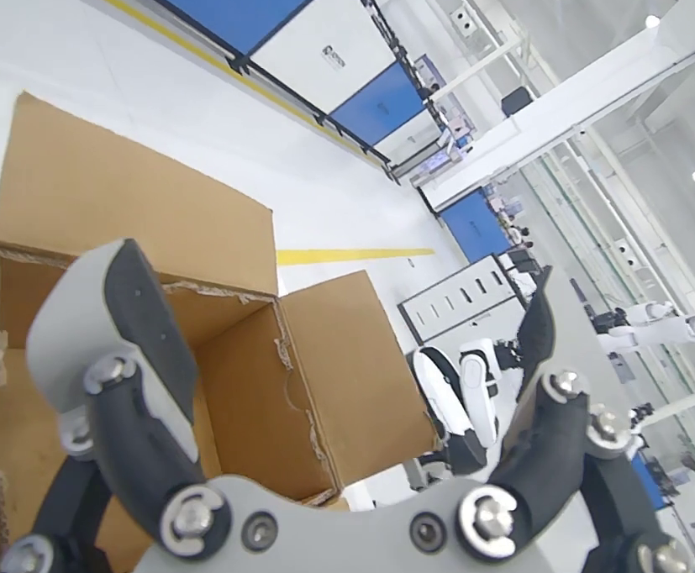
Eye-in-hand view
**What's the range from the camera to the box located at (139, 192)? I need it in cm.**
35.4 cm

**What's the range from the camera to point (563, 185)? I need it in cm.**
782.1 cm

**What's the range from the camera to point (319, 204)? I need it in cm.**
303.2 cm

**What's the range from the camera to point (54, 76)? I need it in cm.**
136.6 cm

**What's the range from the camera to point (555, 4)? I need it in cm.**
643.5 cm

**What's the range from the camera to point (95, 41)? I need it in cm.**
163.5 cm

